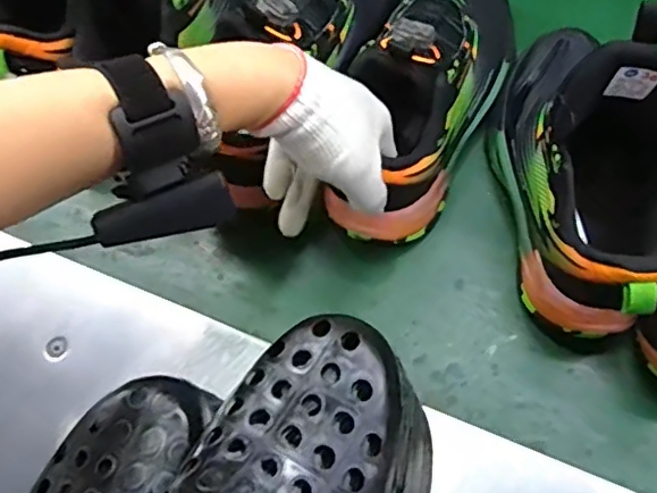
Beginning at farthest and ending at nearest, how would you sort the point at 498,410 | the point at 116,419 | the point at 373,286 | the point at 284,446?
the point at 373,286
the point at 498,410
the point at 116,419
the point at 284,446

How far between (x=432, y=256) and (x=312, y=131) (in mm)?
184

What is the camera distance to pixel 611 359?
45.4 centimetres

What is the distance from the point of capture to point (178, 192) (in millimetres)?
342

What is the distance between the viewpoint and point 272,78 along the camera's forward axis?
32.5 centimetres

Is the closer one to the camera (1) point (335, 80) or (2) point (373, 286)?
(1) point (335, 80)

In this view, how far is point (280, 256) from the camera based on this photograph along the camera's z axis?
0.503m

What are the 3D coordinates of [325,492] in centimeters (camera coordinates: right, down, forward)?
(-0.1, 10.3, 27.3)

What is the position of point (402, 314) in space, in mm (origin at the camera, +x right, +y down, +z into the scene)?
(55, 50, 474)

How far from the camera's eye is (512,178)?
1.538ft

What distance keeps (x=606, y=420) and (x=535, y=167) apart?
7.15 inches

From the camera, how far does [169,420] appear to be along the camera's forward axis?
0.326m

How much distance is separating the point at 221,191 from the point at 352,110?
8.5cm

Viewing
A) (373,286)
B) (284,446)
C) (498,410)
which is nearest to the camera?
(284,446)

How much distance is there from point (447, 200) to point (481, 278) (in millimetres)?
69

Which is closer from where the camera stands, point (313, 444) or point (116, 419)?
point (313, 444)

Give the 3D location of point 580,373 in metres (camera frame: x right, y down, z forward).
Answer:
(0.181, 0.091, 0.449)

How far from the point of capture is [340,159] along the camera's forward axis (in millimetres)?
353

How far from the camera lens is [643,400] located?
1.450ft

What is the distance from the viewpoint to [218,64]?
0.322 metres

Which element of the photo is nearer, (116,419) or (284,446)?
(284,446)

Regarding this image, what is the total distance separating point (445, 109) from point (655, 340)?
20.8 cm

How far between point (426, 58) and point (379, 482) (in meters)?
0.259
